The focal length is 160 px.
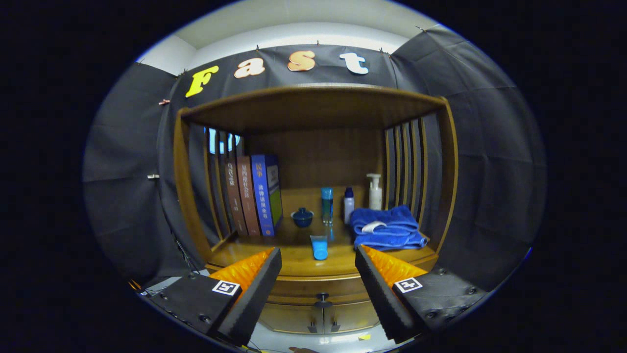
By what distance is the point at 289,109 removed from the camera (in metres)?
0.30

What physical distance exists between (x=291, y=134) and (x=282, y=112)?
0.26 meters

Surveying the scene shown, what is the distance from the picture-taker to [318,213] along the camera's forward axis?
61.9cm

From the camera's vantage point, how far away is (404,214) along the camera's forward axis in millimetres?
380

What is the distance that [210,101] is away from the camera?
79.7cm

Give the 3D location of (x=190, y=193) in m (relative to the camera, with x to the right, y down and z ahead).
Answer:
(-0.267, 0.026, 0.260)

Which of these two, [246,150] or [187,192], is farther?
[246,150]

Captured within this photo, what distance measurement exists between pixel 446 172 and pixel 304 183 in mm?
473

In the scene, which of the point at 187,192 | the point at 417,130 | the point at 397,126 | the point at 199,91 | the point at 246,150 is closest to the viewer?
the point at 187,192

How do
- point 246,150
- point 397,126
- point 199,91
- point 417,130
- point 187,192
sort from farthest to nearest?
point 199,91 → point 246,150 → point 397,126 → point 417,130 → point 187,192

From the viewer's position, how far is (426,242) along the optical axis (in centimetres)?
29.4

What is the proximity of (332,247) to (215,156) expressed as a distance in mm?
423

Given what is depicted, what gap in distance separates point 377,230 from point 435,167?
803 millimetres

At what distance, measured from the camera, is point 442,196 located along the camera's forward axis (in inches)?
10.42

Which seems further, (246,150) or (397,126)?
(246,150)

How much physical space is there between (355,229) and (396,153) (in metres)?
0.32

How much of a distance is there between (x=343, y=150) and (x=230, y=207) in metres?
0.45

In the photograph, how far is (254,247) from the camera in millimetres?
376

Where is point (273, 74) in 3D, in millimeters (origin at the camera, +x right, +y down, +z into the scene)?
(-293, -842, 816)

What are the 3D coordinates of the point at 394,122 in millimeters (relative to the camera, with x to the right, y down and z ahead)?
(238, -214, 417)

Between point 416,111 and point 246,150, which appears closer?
point 416,111

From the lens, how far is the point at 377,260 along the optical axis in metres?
0.10

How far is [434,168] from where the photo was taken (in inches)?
31.72
